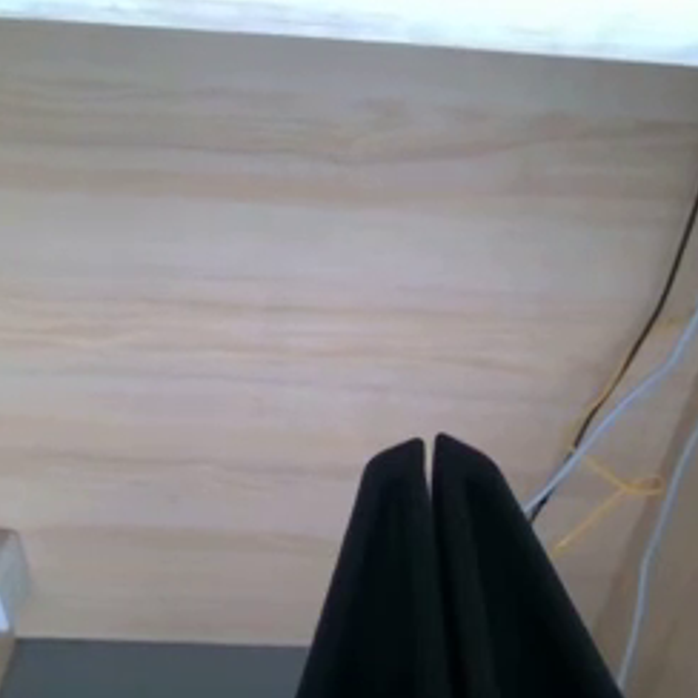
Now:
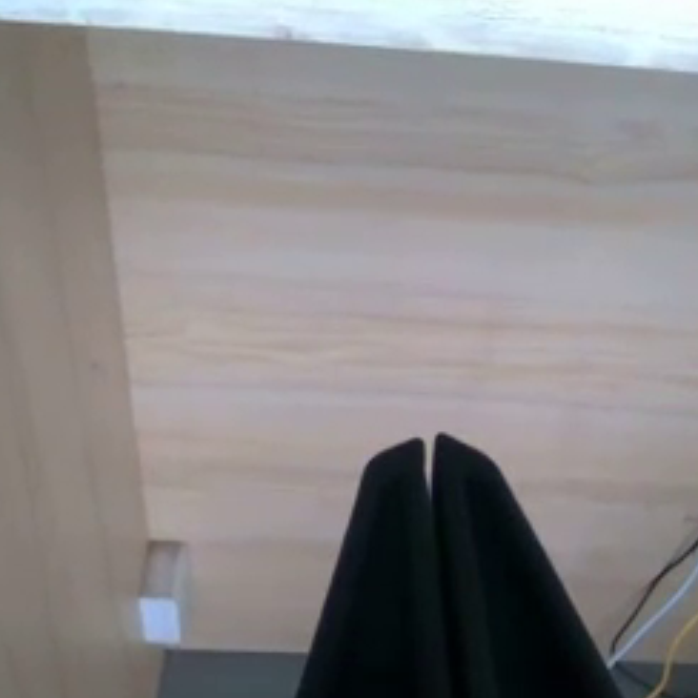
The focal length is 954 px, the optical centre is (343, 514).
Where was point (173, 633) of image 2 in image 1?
[0, 621]
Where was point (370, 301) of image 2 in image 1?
[148, 285]
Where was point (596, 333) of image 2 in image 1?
[380, 316]
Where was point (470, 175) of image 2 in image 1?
[221, 158]
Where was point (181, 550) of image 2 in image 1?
[9, 538]
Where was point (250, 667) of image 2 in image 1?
[87, 655]
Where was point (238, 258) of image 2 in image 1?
[9, 243]
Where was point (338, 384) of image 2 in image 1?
[134, 368]
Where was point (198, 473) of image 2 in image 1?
[14, 457]
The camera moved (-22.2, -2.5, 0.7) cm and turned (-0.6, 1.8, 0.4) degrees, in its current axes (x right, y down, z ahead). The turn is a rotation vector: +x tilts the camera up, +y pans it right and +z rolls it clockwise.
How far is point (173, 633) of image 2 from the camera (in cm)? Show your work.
Match in image 1: (0, 621)
Lens distortion: small
Without the rotation = (0, 621) rotated by (0.6, -1.8, -0.4) degrees = (-33, 615)
Shift in x = -33 − 173 = -206 px
Pixels from centre = -33 − 343 = -376 px
Depth = (focal length × move right − pixels from centre × move ahead) / shift = (954 × (-22.2) − (-376) × 0.7) / (-206) = (-21178.8 − (-263.2)) / (-206) = -20915.6 / (-206) = 101.5 cm
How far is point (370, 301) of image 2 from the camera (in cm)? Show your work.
Match in image 1: (148, 285)
Lens distortion: small
Without the rotation = (148, 285) rotated by (0.6, -1.8, -0.4) degrees = (114, 274)
Shift in x = 114 − 370 = -256 px
Pixels from centre = 114 − 343 = -229 px
Depth = (focal length × move right − pixels from centre × move ahead) / shift = (954 × (-22.2) − (-229) × 0.7) / (-256) = (-21178.8 − (-160.3)) / (-256) = -21018.5 / (-256) = 82.1 cm
